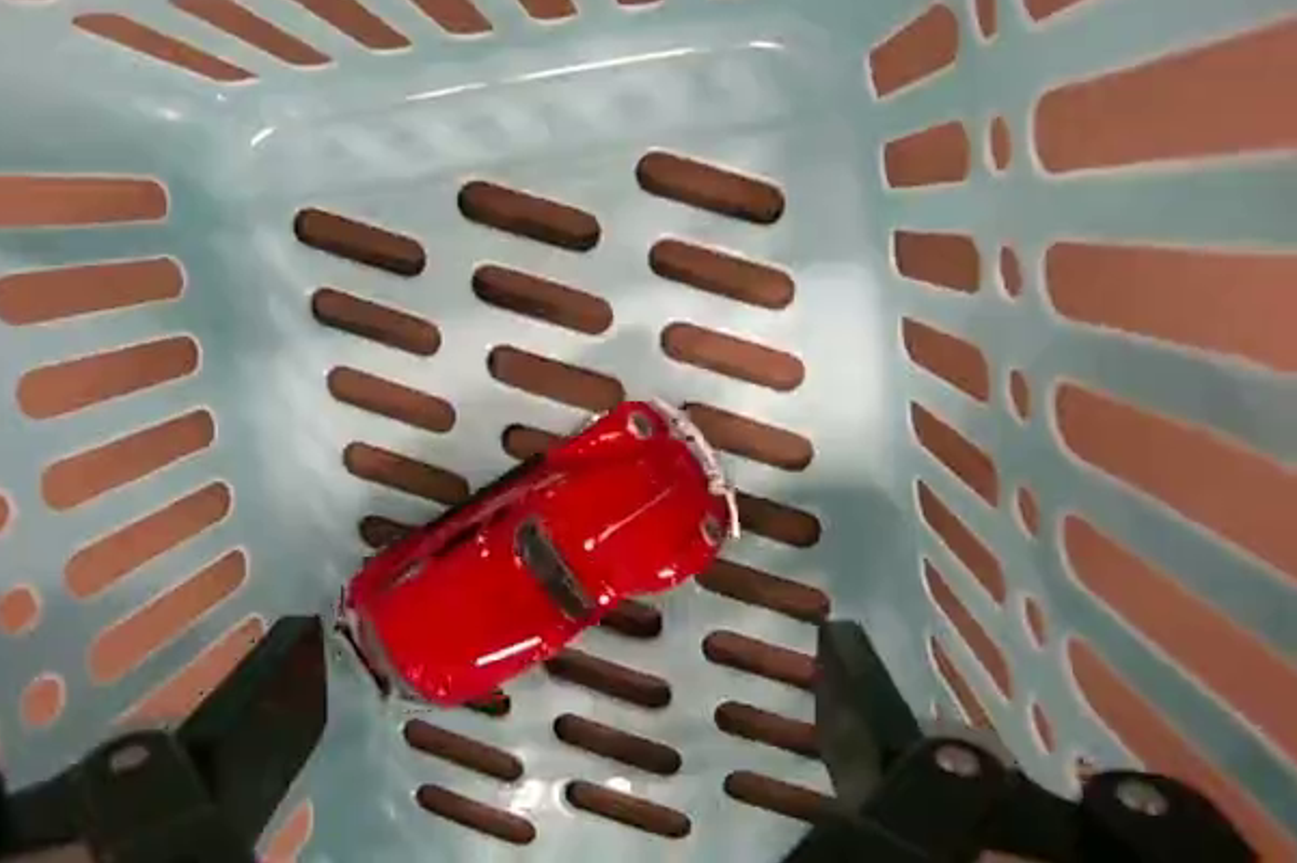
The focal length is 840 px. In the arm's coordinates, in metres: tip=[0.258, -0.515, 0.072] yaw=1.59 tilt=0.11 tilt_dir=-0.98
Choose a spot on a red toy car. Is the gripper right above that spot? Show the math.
Red toy car: at (624, 510)
Where the gripper would land: (608, 535)
Gap right in the image ~ 0.003 m
Gap up in the image ~ 0.006 m
Image right, in the arm's axes = (cos(yaw), sin(yaw)) = (cos(1.59), sin(1.59)) = (-0.019, 1.000)
Image up, in the arm's axes = (-sin(yaw), cos(yaw)) = (-1.000, -0.019)
Move = gap right * image right + gap up * image up = 0.003 * (-0.019, 1.000) + 0.006 * (-1.000, -0.019) = (-0.006, 0.003) m
Target = tip + move = (0.258, -0.515) + (-0.006, 0.003) = (0.252, -0.512) m
Distance to move = sqrt((-0.006)**2 + 0.003**2) = 0.007 m
Lined up (within 0.02 m)? 0.007 < 0.02, so yes
